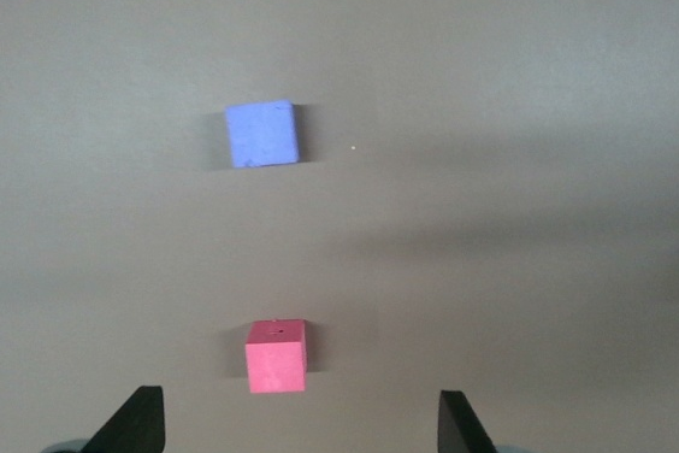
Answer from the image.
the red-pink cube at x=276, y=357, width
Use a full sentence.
From the image, the width of the red-pink cube at x=276, y=357 is estimated at 6.6 cm.
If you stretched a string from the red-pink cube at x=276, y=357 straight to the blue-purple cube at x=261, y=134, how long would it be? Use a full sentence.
The distance of the red-pink cube at x=276, y=357 from the blue-purple cube at x=261, y=134 is about 23.4 cm.
